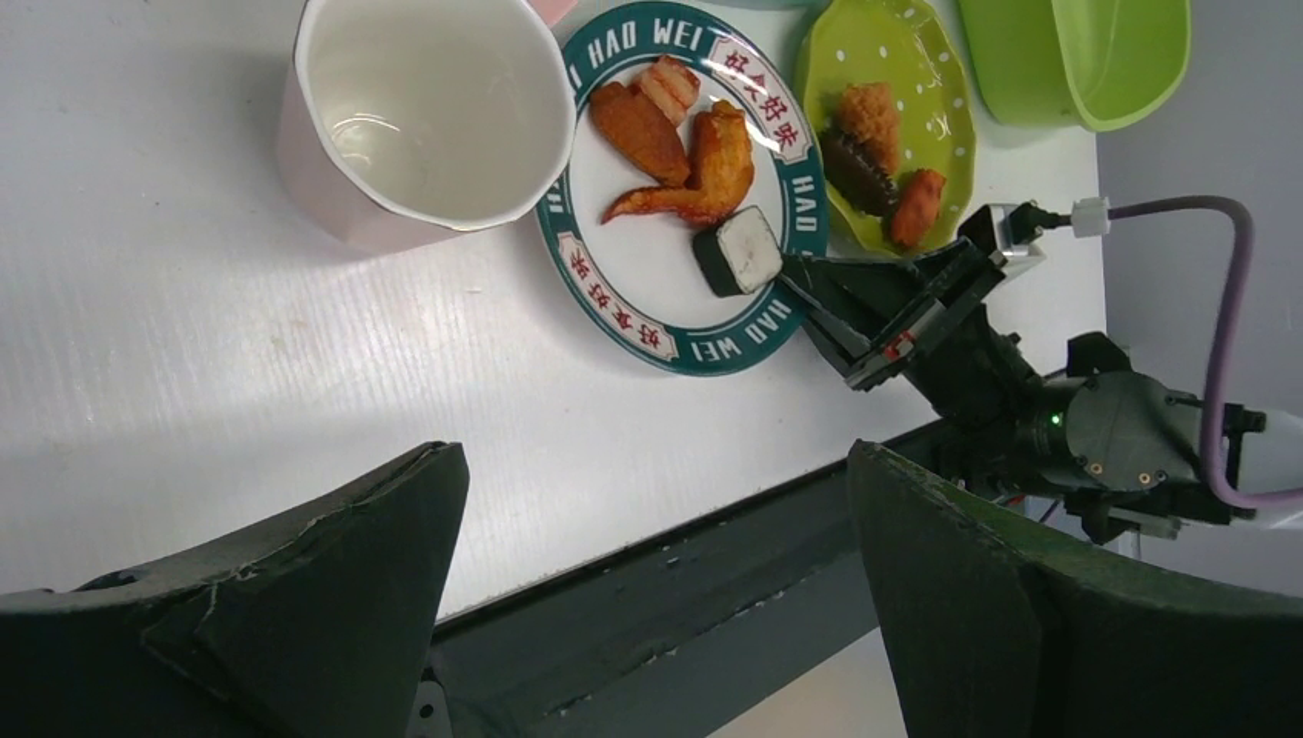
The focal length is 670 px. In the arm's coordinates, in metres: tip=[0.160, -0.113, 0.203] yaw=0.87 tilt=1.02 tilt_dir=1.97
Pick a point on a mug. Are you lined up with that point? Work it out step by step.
Mug: at (427, 114)
Where the gripper would land, going straight down: (410, 411)
Gap right in the image: about -0.002 m
Gap up in the image: about 0.124 m
Image right, in the arm's axes = (cos(yaw), sin(yaw)) = (cos(0.87), sin(0.87)) = (0.645, 0.764)
Image up, in the arm's axes = (-sin(yaw), cos(yaw)) = (-0.764, 0.645)
Move = gap right * image right + gap up * image up = -0.002 * (0.645, 0.764) + 0.124 * (-0.764, 0.645) = (-0.096, 0.078) m
Target = tip + move = (0.160, -0.113) + (-0.096, 0.078) = (0.064, -0.035) m
Length of the move = sqrt((-0.096)^2 + 0.078^2) = 0.124 m
Lined up (within 0.02 m)? 0.124 >= 0.02, so no
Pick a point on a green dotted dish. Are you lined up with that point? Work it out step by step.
Green dotted dish: at (875, 42)
Where the gripper would land, going straight down: (410, 411)
Gap right in the image: about 0.314 m
Gap up in the image: about 0.251 m
Image right, in the arm's axes = (cos(yaw), sin(yaw)) = (cos(0.87), sin(0.87)) = (0.645, 0.764)
Image up, in the arm's axes = (-sin(yaw), cos(yaw)) = (-0.764, 0.645)
Move = gap right * image right + gap up * image up = 0.314 * (0.645, 0.764) + 0.251 * (-0.764, 0.645) = (0.011, 0.402) m
Target = tip + move = (0.160, -0.113) + (0.011, 0.402) = (0.171, 0.289) m
Length of the move = sqrt(0.011^2 + 0.402^2) = 0.402 m
Lined up (within 0.02 m)? 0.402 >= 0.02, so no
